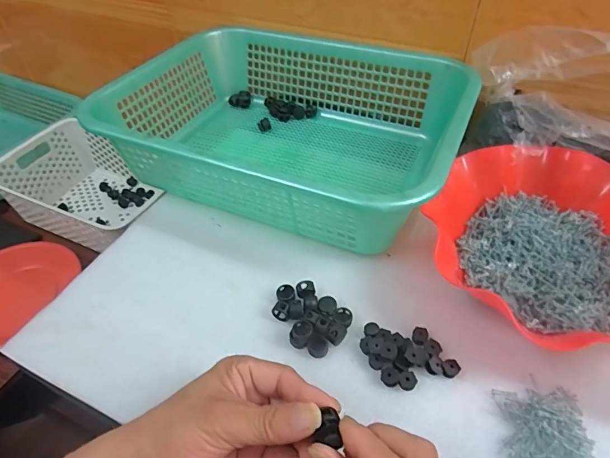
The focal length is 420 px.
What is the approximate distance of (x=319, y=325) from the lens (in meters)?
0.351

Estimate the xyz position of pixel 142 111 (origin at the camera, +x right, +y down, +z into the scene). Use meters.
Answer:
(-0.202, -0.147, 0.521)

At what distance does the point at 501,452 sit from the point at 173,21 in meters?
0.713

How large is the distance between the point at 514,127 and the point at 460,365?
260mm

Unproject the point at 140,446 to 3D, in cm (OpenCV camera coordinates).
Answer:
(-9.8, 13.0, 24.9)

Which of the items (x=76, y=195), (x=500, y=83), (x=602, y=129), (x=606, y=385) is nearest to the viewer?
(x=606, y=385)

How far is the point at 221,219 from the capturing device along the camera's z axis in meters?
0.460

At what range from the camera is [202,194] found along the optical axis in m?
0.452

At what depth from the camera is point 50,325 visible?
1.235 ft

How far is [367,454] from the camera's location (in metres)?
0.215

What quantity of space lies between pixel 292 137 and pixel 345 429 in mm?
411

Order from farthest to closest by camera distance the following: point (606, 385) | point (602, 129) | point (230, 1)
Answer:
point (230, 1), point (602, 129), point (606, 385)

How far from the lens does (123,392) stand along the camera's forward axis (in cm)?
34.1

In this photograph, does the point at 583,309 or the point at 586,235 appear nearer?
the point at 583,309

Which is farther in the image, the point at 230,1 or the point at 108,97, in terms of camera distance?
the point at 230,1

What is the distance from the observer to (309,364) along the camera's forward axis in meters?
0.347

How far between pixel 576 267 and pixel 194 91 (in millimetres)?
510

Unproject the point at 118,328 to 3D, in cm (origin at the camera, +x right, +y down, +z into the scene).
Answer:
(-17.1, 9.1, 38.1)

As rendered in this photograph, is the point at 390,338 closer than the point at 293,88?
Yes

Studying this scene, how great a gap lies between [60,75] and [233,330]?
108.0 cm

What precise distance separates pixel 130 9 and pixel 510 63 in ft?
1.920

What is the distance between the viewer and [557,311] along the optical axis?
1.117ft

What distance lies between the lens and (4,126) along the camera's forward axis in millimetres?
1026
